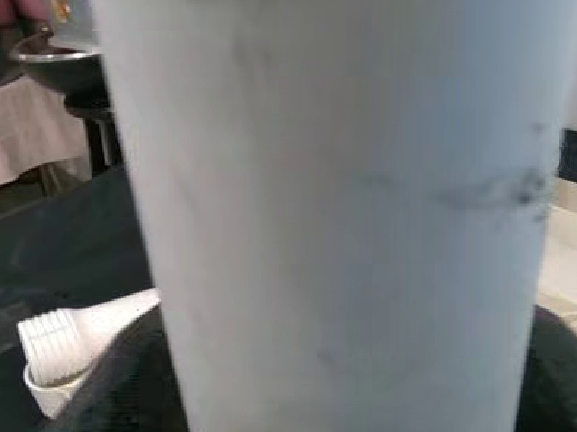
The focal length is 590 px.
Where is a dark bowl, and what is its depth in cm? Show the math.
Location: (66, 72)
Endpoints: (49, 87), (65, 48)
Size in the image = sqrt((65 - 49)^2 + (87 - 48)^2) = 42 px
Real size ≈ 6.9 cm
Depth = focal length * real size / size in the image = 590 * 6.9 / 42 = 96.9 cm
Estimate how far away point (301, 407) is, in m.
0.056
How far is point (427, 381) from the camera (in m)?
0.055
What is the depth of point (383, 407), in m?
0.055
